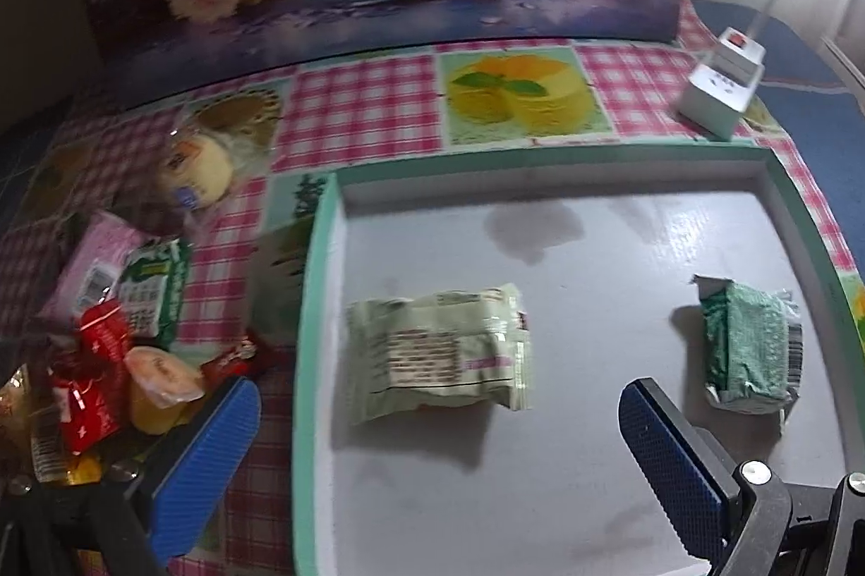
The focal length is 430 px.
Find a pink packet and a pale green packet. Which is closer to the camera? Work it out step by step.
Pink packet: at (95, 254), depth ≈ 21.7 cm
Pale green packet: at (442, 356), depth ≈ 18.8 cm
Compare the depths: 18.8 < 21.7
Answer: pale green packet
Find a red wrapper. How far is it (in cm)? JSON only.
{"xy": [91, 383], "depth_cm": 16.5}
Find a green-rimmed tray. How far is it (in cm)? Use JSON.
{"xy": [314, 292], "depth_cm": 20.5}
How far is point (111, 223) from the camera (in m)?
0.24
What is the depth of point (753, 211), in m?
0.23
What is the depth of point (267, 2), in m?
0.32
